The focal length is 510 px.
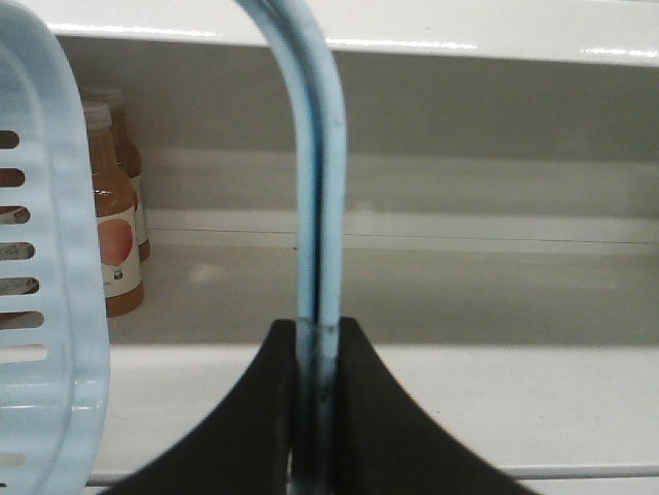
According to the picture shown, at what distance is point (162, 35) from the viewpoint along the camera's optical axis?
206 millimetres

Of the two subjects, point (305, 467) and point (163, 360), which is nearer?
point (305, 467)

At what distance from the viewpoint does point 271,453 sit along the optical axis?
67mm

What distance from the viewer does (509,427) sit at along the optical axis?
37.7 cm

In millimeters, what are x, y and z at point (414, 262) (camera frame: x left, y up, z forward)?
(-111, -45, 611)

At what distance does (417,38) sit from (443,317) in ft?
1.10

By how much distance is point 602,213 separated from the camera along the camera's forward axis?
655 mm

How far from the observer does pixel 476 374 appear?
0.42 metres

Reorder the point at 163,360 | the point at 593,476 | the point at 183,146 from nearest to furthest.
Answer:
1. the point at 593,476
2. the point at 163,360
3. the point at 183,146

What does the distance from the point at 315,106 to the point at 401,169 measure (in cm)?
51.4

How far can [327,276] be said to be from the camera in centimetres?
9.9

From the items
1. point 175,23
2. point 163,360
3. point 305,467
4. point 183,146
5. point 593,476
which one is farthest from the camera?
point 183,146

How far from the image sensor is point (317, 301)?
99 mm

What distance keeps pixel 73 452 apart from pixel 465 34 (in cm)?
25.8

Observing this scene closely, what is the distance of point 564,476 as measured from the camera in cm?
34.8

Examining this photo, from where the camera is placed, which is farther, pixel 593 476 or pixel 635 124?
pixel 635 124

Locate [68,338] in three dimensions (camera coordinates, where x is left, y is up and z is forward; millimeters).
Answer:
(125, -56, 251)

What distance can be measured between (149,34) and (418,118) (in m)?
0.41

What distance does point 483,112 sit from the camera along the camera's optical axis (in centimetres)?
58.1

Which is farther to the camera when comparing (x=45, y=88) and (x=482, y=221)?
(x=482, y=221)

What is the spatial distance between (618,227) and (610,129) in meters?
0.13

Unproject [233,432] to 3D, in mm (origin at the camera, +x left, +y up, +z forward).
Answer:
(13, -29, 72)

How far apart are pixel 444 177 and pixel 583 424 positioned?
1.026 ft
